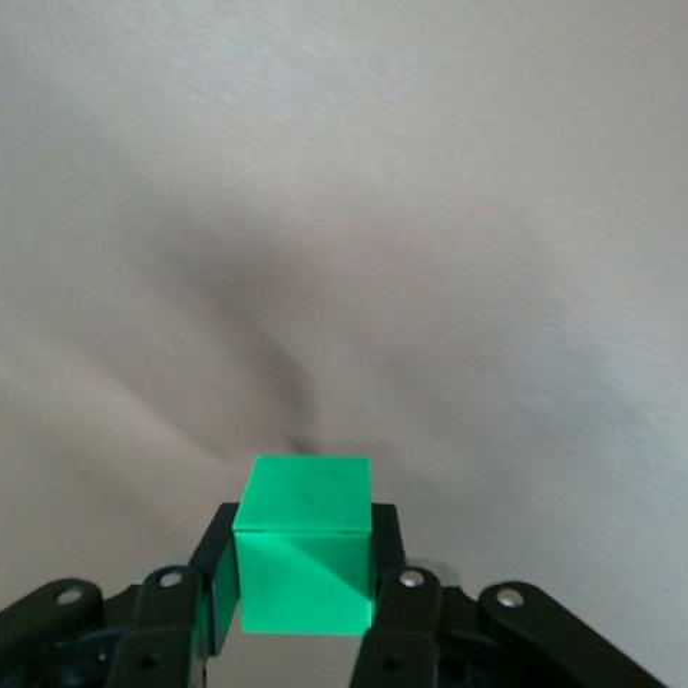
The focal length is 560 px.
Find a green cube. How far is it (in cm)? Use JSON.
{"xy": [304, 553], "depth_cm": 13.3}
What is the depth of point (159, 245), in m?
0.183
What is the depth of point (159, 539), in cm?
22.0
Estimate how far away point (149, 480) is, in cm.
21.1
